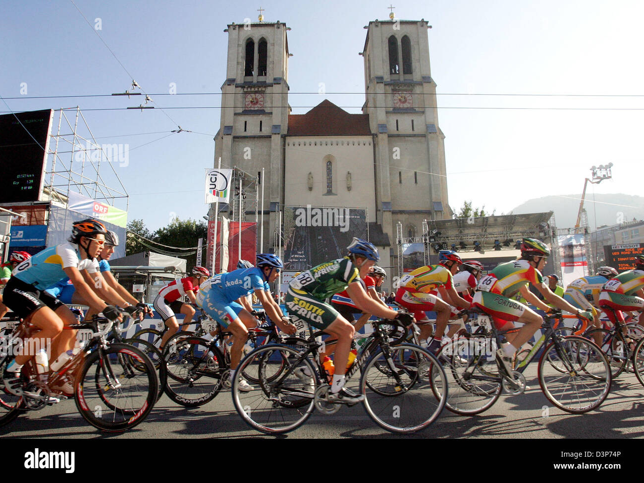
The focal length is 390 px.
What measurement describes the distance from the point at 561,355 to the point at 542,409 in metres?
0.60

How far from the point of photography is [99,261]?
15.2 ft

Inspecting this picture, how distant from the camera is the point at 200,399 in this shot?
4.44m

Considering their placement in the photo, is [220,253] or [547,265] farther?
[547,265]

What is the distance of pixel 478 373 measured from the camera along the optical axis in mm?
3975

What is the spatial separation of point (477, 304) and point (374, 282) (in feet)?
8.78

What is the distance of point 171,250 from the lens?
140 ft

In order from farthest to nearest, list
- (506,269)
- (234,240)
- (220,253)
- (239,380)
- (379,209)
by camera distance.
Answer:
(379,209) → (234,240) → (220,253) → (506,269) → (239,380)

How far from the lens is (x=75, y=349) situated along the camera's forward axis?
3487 mm

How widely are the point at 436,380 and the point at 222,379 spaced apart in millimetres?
2387

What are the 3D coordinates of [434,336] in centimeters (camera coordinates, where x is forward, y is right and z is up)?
(535, 155, -131)

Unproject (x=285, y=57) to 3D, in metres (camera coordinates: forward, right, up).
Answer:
(43.41, -4.09, 20.63)

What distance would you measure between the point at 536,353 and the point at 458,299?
1476mm

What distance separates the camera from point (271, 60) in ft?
130

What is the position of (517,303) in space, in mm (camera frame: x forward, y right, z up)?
(4130, 2081, -660)

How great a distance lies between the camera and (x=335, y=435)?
3.39m

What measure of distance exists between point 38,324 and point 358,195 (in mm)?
35764

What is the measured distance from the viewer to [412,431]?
3.33m

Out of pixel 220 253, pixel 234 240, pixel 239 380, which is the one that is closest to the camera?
pixel 239 380

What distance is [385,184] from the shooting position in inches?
1483

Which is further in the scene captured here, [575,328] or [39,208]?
[39,208]
